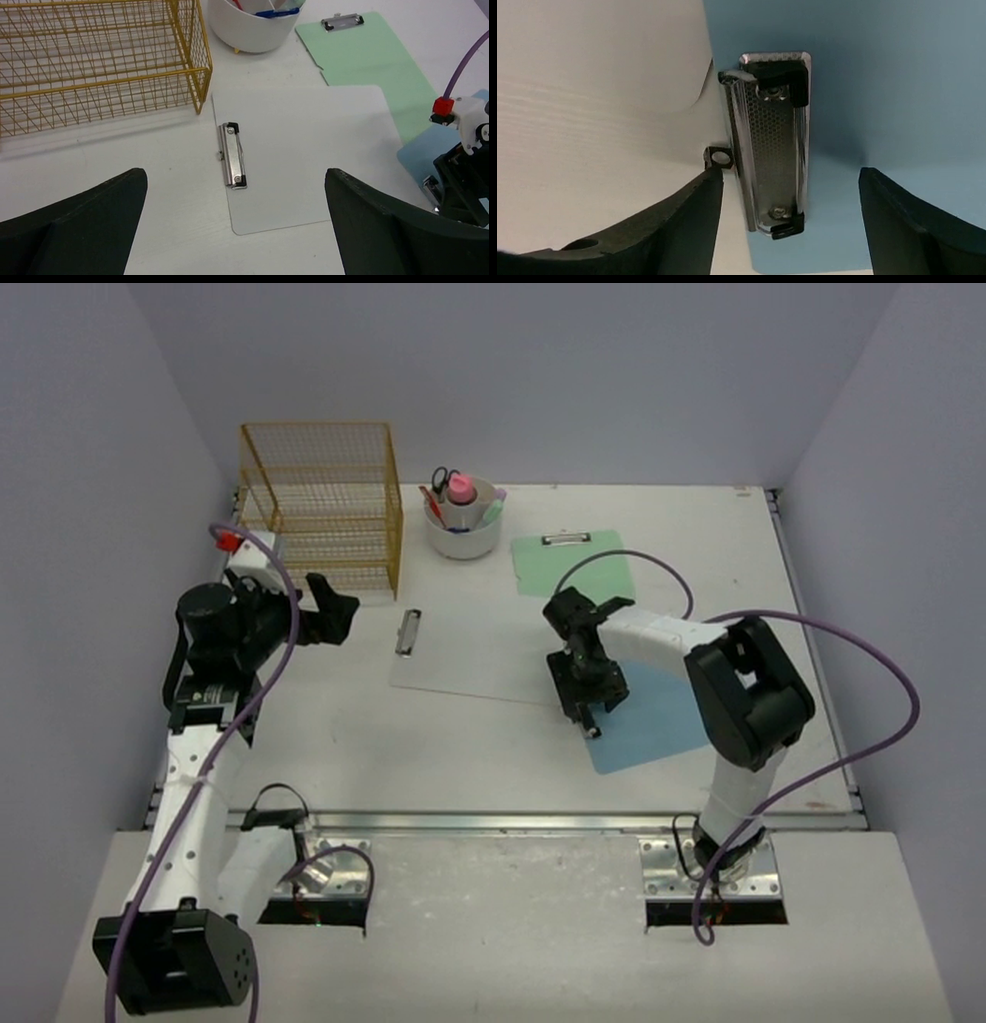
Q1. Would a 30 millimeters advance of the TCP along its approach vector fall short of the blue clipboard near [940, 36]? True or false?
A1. False

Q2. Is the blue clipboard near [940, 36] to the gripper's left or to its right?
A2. Right

